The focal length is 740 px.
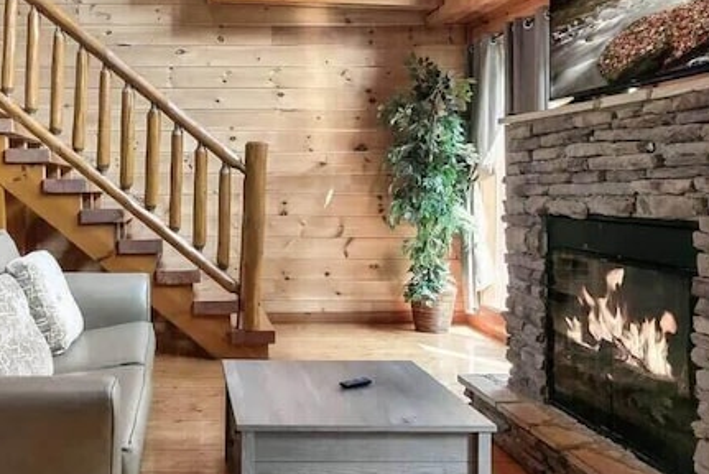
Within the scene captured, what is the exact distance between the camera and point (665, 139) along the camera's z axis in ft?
7.37

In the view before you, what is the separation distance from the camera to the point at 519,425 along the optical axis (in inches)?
112

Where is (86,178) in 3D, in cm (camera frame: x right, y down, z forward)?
(-158, -34, 428)

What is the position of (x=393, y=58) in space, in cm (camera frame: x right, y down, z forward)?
(29, -133, 550)

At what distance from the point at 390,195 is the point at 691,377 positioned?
3.40 meters

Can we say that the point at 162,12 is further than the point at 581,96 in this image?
Yes

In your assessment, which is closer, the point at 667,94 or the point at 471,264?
the point at 667,94

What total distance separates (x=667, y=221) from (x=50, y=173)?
3.46 metres

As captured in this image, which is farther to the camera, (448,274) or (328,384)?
(448,274)

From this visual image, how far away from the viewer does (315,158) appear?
5.47 metres

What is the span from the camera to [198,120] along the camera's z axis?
5.30 metres

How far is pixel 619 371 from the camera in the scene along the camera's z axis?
2.60 m

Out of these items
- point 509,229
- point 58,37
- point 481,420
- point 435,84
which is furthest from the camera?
point 435,84

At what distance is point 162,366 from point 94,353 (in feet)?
5.14

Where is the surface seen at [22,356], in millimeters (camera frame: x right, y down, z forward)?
(-927, 333, 2041)

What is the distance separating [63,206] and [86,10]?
5.76 ft

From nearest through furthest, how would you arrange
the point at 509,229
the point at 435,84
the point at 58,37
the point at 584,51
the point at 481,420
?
the point at 481,420 < the point at 584,51 < the point at 509,229 < the point at 58,37 < the point at 435,84

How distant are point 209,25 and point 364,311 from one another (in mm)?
2386

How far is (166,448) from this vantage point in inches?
115

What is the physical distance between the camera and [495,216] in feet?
17.6

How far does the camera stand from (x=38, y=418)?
5.33 ft

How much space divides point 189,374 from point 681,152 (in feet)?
9.21

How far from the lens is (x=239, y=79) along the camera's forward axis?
17.5ft
